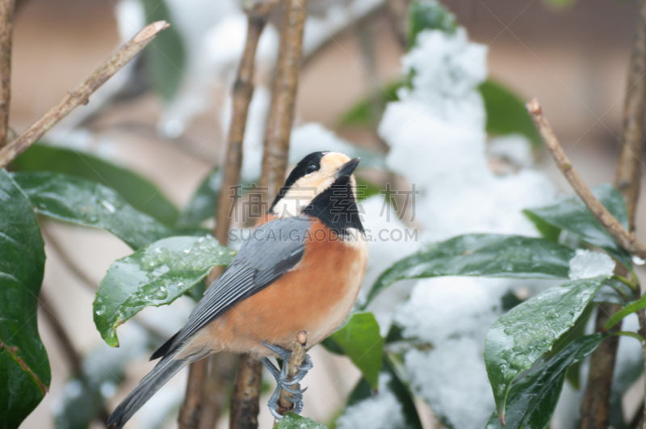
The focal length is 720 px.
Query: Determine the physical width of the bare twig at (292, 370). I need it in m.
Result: Close to 0.006m.
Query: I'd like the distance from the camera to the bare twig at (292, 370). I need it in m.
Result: It's roughly 0.252m from the lens.
